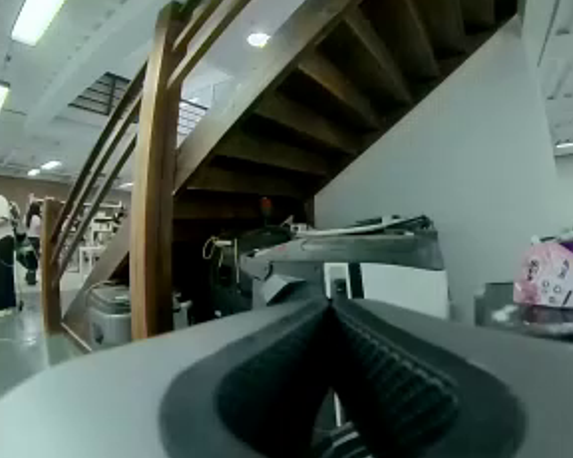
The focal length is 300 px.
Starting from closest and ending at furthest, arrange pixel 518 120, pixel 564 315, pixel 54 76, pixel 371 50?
pixel 564 315 < pixel 371 50 < pixel 518 120 < pixel 54 76

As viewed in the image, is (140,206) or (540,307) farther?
(140,206)

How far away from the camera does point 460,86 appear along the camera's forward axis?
5.591 feet

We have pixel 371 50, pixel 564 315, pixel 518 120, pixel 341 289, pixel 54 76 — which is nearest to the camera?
pixel 564 315

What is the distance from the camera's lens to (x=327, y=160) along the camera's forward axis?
223.6 cm

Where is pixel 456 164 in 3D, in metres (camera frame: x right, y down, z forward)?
(1.157, -0.400, 1.803)

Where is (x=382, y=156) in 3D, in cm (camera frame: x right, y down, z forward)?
(71.1, -51.9, 207.6)

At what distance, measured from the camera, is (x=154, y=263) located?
4.634 ft

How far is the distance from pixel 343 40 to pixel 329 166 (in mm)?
1189

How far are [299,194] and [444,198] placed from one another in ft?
3.578

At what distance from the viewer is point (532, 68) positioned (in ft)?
4.675

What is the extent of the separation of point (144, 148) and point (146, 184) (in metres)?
0.189

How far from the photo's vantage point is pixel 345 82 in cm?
145.2

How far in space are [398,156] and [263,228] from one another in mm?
1085

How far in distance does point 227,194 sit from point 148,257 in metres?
0.737

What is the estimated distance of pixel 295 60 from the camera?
41.08 inches

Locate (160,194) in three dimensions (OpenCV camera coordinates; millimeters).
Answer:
(-616, -151, 1418)

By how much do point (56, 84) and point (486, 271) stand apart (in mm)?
4161

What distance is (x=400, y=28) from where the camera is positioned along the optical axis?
119.0 centimetres

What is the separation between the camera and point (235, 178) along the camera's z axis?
1767 mm

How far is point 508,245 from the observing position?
5.564 ft

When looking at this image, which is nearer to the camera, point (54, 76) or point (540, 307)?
point (540, 307)

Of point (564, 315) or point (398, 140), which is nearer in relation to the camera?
point (564, 315)
